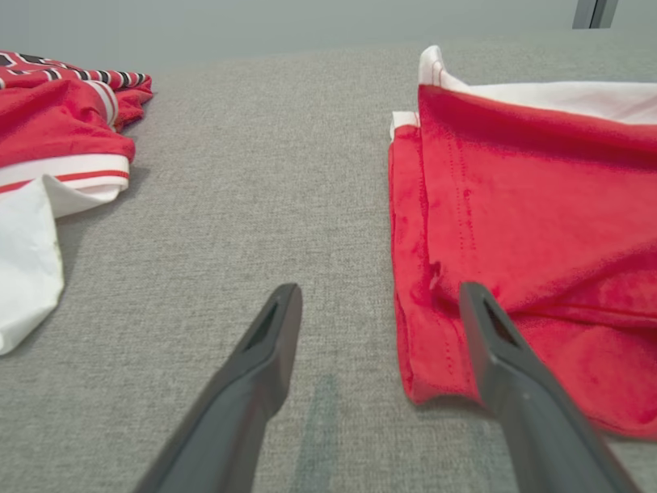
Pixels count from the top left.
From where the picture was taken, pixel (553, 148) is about 16.2 centimetres away.
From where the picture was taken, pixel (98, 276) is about 18.4 centimetres away.
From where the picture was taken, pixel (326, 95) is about 26.9 centimetres away.
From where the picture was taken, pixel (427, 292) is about 13.4 centimetres away.
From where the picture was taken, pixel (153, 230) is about 19.8 centimetres away.
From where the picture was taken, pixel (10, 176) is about 21.4 centimetres away.
